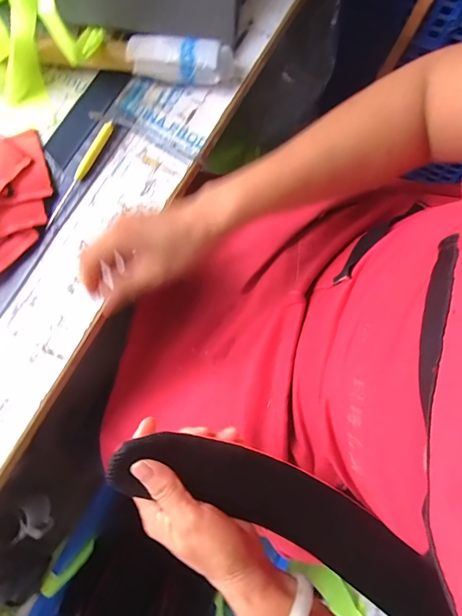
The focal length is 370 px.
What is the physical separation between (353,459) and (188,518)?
141mm

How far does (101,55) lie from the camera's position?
434mm

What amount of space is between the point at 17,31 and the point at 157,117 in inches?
6.43

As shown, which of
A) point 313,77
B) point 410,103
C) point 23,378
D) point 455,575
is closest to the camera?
point 455,575

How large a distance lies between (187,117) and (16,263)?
0.842ft

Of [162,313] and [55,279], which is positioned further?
[162,313]

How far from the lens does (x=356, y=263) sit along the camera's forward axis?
346 millimetres

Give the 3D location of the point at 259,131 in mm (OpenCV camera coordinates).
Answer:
(63, -389, 821)

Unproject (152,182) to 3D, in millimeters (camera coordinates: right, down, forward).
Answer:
(-90, -144, 429)

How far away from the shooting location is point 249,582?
27.0 centimetres

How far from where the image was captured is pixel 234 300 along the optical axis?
482 mm

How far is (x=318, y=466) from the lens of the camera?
14.03 inches

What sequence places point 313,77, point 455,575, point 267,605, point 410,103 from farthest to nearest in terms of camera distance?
point 313,77, point 410,103, point 267,605, point 455,575

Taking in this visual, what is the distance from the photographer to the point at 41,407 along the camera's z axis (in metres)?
0.384

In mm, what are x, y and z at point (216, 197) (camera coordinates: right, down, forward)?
(-12, -96, 325)

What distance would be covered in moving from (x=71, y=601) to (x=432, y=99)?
124.1cm

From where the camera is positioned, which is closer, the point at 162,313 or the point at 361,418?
the point at 361,418

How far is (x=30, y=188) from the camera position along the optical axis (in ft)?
1.329

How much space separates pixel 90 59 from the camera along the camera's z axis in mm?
432

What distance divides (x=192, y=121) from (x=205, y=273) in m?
0.181

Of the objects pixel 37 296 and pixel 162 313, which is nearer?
pixel 37 296

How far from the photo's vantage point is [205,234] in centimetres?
32.0

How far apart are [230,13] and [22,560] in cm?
110.9
